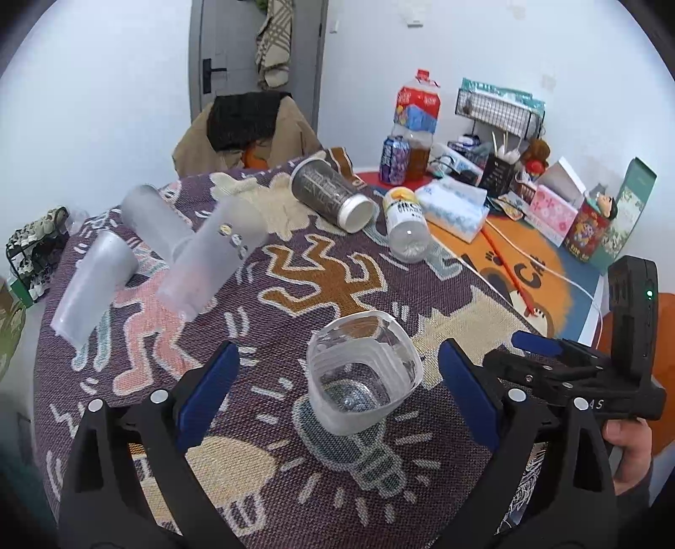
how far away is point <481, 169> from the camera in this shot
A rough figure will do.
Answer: 26 inches
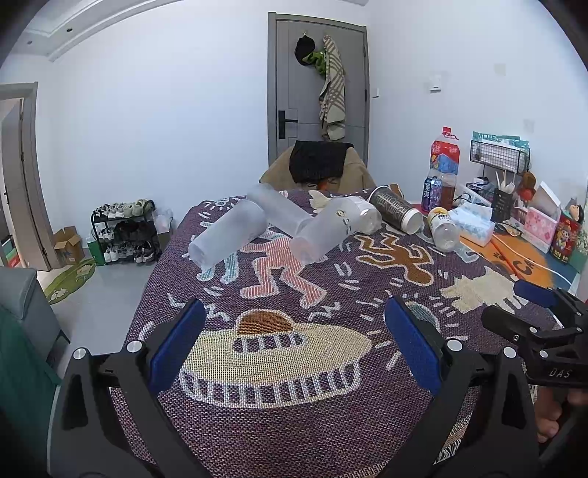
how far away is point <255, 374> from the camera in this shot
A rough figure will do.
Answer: 8 inches
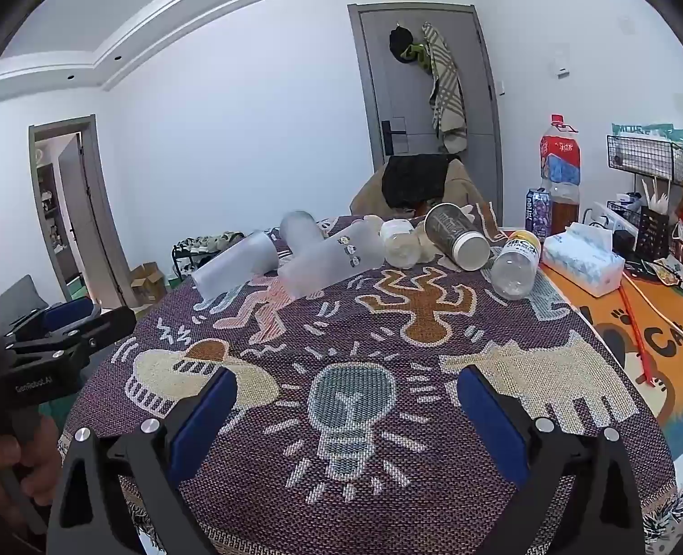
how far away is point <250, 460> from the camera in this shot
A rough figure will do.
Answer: 7 inches
